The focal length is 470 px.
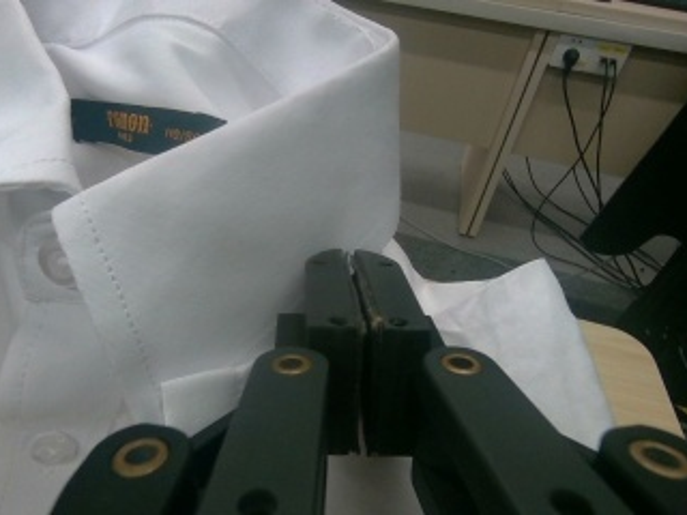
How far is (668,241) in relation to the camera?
1.44 metres

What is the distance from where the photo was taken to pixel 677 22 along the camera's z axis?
47.88 inches

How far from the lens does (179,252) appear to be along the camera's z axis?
7.7cm

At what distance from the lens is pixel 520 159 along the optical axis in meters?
2.16

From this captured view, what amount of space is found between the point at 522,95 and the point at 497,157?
0.665 ft

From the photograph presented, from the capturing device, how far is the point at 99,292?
73 millimetres

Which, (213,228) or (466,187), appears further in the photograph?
(466,187)

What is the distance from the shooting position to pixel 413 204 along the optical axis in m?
1.82

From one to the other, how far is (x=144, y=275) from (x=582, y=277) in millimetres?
1714

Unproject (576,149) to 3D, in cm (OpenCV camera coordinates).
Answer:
(67.2, -31.5, 141.1)

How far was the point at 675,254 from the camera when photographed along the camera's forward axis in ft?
3.92

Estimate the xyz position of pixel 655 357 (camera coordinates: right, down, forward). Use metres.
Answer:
(0.829, 0.266, 1.310)

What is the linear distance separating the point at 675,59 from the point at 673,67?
0.02 m

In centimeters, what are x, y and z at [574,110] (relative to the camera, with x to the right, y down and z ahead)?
(63.8, -40.9, 134.9)

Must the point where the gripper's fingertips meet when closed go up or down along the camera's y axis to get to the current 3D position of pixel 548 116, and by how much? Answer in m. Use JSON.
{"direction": "up", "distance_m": 0.408}

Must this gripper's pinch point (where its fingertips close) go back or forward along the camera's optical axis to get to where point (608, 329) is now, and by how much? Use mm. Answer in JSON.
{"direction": "forward", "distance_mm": 267}

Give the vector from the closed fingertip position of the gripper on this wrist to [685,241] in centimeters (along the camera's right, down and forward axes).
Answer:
(81.4, -4.5, 106.6)

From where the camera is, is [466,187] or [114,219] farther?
[466,187]

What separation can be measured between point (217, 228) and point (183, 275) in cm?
1.0

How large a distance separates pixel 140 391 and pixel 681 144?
1.32m

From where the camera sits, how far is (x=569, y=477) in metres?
0.05

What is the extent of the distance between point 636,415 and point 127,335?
1.124 feet

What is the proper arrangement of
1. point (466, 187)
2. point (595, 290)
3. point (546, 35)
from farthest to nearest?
point (466, 187)
point (595, 290)
point (546, 35)

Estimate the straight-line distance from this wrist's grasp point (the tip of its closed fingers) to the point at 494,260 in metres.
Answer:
1.58

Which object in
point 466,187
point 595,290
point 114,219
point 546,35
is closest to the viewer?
point 114,219

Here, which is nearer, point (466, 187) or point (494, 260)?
point (494, 260)

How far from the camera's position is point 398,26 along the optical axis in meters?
1.32
